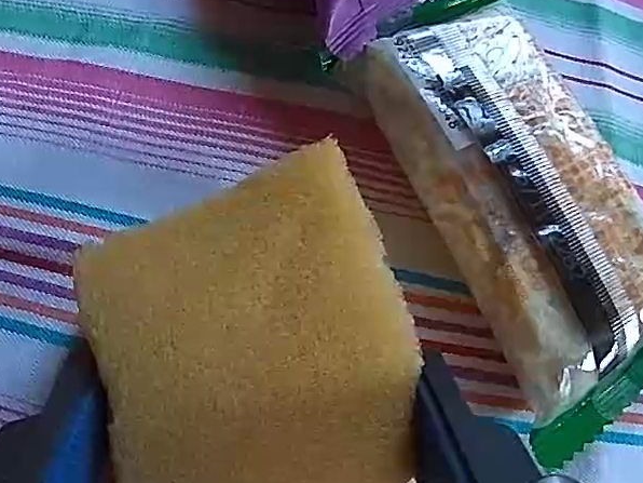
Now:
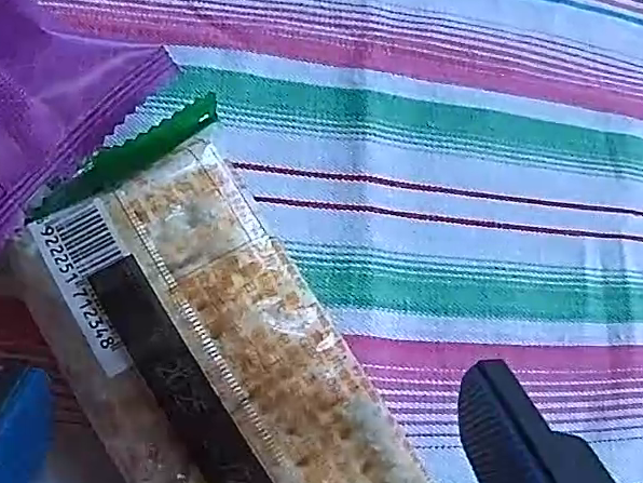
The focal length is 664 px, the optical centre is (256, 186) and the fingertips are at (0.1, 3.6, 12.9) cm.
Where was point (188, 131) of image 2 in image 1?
out of view
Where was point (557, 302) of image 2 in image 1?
out of view
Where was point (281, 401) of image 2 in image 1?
[581, 185]
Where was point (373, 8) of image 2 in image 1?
out of view
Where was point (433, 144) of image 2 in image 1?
out of view
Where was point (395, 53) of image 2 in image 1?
out of view
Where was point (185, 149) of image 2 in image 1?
[491, 8]
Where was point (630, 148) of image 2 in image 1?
out of view
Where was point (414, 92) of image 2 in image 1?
[629, 14]
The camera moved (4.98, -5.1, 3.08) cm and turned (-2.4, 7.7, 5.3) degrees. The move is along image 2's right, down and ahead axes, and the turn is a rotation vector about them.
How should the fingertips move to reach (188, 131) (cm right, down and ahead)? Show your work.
Match in image 1: out of view, so can't triangulate
Depth by eye: about 14.1 cm
Right of the camera = (x - centre x) * depth / focal length = (188 - 256) * 14.1 / 664 = -1.4 cm
Down from the camera = (y - centre y) * depth / focal length = (131 - 186) * 14.1 / 664 = -1.2 cm
Offset = (right, down, depth) - fingertips = (-1.4, -1.2, 14.1) - (0.1, 3.6, 12.9) = (-1.5, -4.8, 1.2) cm
Between the fingers? no
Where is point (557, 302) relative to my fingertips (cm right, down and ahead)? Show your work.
Match in image 1: out of view, so can't triangulate
Depth by eye: about 15.3 cm
Right of the camera: about 7.6 cm
Down from the camera: about 2.9 cm
Offset = (right, down, depth) - fingertips = (7.6, 2.9, 15.3) - (0.1, 3.6, 12.9) = (7.5, -0.7, 2.4) cm
Between the fingers? no
